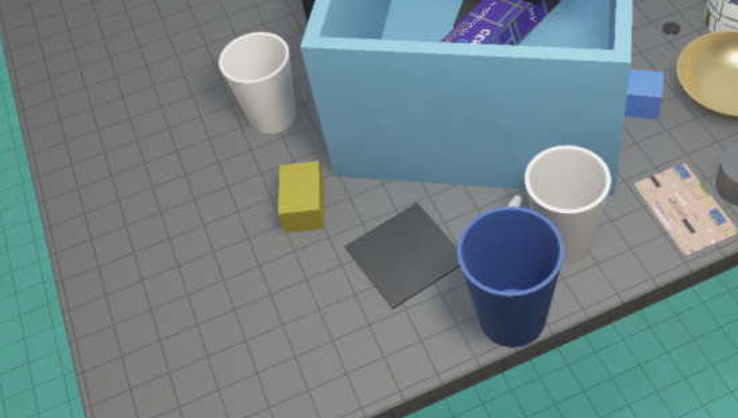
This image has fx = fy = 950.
> What's the z-distance of the tile at [405, 255] from the camera, in inches? Number only.
32.6
> Give the depth of the block at [644, 95] relative to the camera. Report lengths in inches. Number only.
33.9
> What's the depth to the surface at [580, 116], in inches? Number only.
30.0
